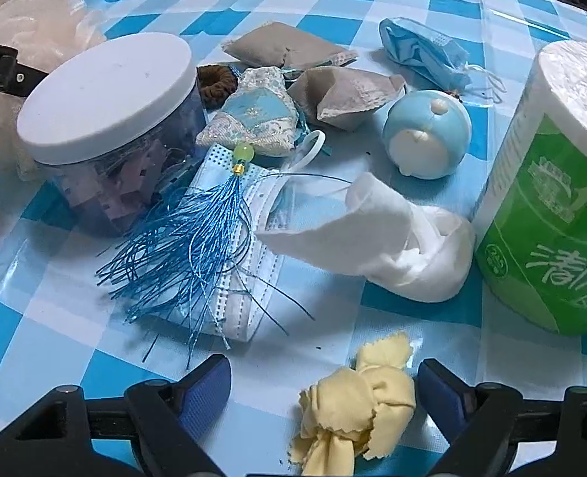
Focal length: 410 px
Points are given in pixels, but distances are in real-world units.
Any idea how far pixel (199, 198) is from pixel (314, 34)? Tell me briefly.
About 191 mm, straight-line.
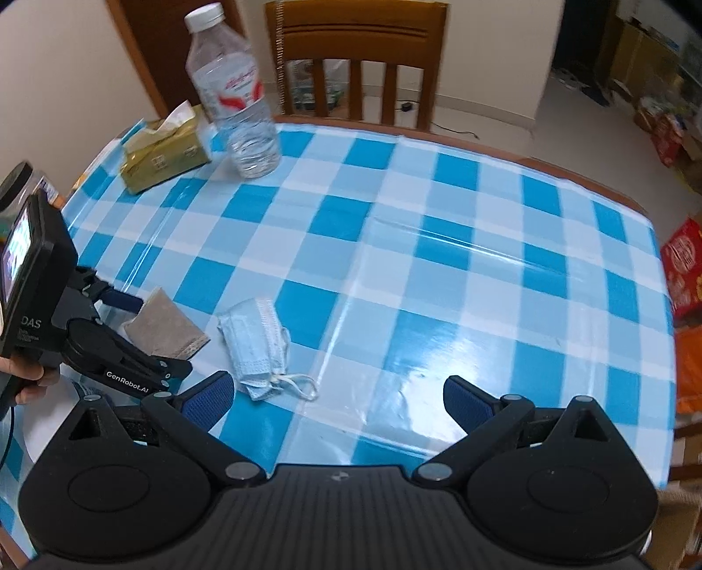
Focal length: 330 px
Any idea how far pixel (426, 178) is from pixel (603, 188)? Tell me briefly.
About 267 mm, straight-line.
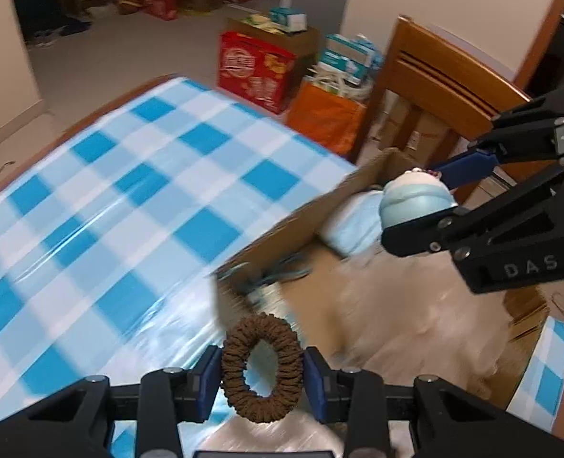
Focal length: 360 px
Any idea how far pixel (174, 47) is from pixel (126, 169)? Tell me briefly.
About 2115 mm, straight-line.
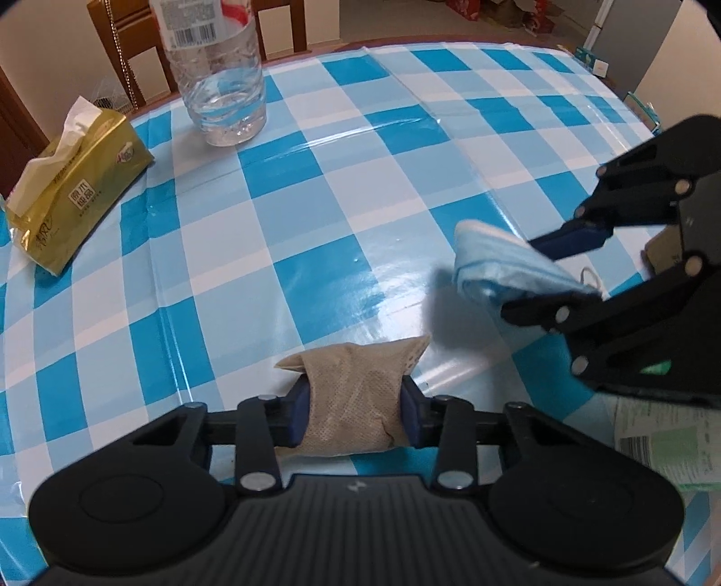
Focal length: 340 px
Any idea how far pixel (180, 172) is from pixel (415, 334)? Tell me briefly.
About 216 mm, straight-line.
